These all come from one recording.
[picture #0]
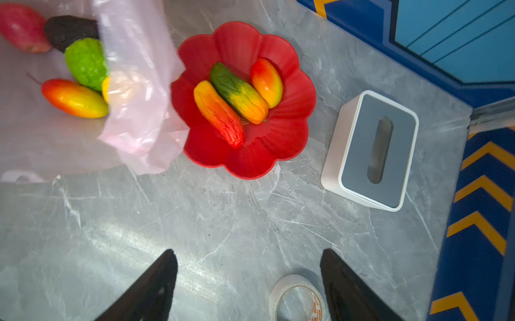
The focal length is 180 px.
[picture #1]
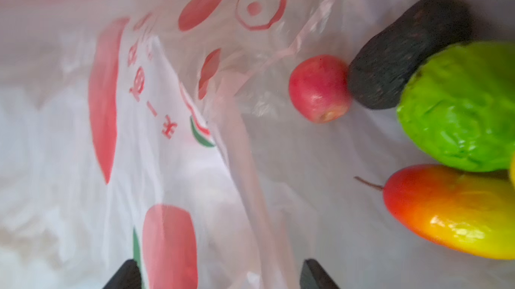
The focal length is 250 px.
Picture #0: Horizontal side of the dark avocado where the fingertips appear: right
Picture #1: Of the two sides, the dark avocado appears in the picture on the right.
